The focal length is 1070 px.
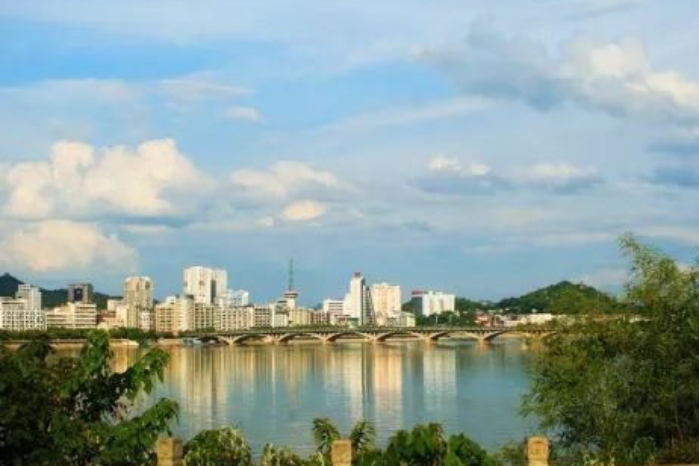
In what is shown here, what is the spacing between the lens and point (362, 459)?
1328 centimetres

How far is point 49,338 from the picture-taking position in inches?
643

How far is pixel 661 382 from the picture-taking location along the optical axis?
1714 centimetres

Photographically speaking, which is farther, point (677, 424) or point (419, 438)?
point (677, 424)

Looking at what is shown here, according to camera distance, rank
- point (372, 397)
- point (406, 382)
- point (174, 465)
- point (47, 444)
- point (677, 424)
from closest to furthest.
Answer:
point (174, 465) < point (47, 444) < point (677, 424) < point (372, 397) < point (406, 382)

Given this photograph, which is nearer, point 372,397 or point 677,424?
point 677,424

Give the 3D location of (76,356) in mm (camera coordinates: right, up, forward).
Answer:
(-3899, -1757, 15624)

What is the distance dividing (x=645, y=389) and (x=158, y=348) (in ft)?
26.9

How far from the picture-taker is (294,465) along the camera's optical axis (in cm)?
1523

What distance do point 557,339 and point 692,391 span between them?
3265mm

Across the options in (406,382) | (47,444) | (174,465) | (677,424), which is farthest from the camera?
(406,382)

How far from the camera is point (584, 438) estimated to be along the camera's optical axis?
60.9 ft

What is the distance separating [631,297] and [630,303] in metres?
0.17

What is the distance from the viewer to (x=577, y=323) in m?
19.1

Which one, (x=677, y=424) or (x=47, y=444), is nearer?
(x=47, y=444)

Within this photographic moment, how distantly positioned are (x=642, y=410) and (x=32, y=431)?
9.51 metres

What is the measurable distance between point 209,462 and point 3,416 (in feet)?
9.16

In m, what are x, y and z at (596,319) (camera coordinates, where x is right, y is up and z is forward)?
(4.35, -1.53, 18.73)

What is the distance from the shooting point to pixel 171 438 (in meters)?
11.7

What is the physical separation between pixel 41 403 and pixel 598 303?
9.90m

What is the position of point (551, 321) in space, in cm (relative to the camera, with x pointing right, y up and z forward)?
(370, -162, 1956)

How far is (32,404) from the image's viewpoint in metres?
14.0

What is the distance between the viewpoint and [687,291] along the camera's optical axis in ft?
59.1
